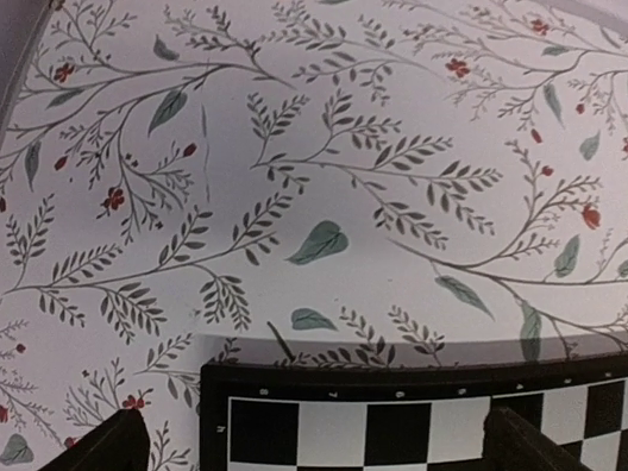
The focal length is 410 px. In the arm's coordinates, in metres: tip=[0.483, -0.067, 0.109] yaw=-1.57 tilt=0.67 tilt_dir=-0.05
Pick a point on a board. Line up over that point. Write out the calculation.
Board: at (301, 445)
Where the gripper would land: (307, 387)
Gap right in the picture ≈ -0.003 m
Gap up in the picture ≈ -0.029 m
Picture right, in the arm's axes = (cos(yaw), sin(yaw)) = (cos(-1.57), sin(-1.57)) = (0.001, -1.000)
Picture up, in the arm's axes = (-sin(yaw), cos(yaw)) = (1.000, 0.001)
Move = gap right × picture right + gap up × picture up = -0.003 × (0.001, -1.000) + (-0.029) × (1.000, 0.001) = (-0.029, 0.003) m
New position = tip + move = (0.483, -0.067) + (-0.029, 0.003) = (0.454, -0.064) m
Distance to move = √((-0.029)² + 0.003²) = 0.029 m
Already lined up (within 0.02 m)? 0.029 ≥ 0.02, so no
